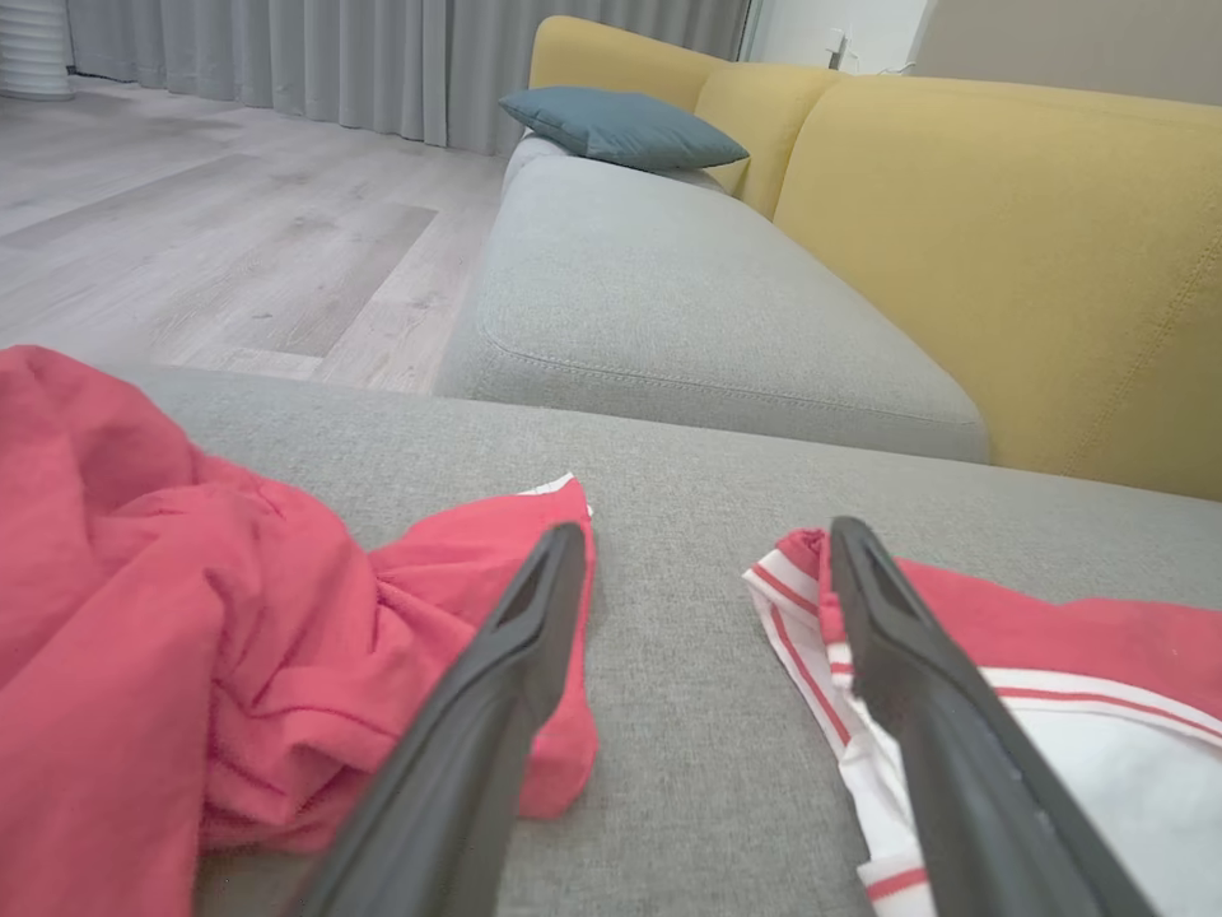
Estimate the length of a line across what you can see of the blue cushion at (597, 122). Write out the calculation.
True size ≈ 65.5 cm
Edges: (499, 103), (747, 152)
Size in pixels = √((747 - 499)² + (152 - 103)²) = 253 px
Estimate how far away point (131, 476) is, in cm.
18.4
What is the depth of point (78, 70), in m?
2.65
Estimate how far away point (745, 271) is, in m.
0.76
